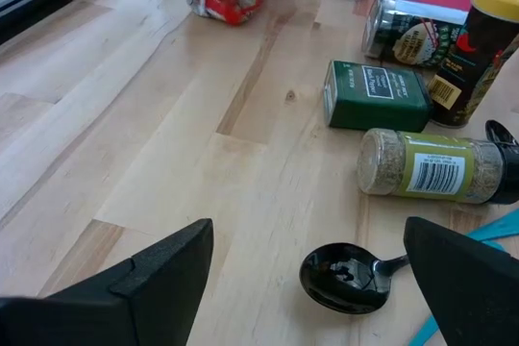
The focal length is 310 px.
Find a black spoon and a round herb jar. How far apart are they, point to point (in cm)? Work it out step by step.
Black spoon: pixel (345, 279), depth ~ 15.8 cm
Round herb jar: pixel (432, 165), depth ~ 19.4 cm
Offset in the image plane ~ 8.6 cm
Depth offset = 19.4 - 15.8 = 3.6 cm
Distance = sqrt(offset in the image plane**2 + depth offset**2) = sqrt(8.6**2 + 3.6**2) = 9.3 cm
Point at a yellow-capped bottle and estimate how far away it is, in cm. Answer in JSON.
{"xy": [486, 58], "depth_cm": 23.0}
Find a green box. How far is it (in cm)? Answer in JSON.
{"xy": [375, 94], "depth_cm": 24.7}
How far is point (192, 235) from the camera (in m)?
0.090
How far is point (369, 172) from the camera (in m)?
0.209
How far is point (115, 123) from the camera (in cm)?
24.3
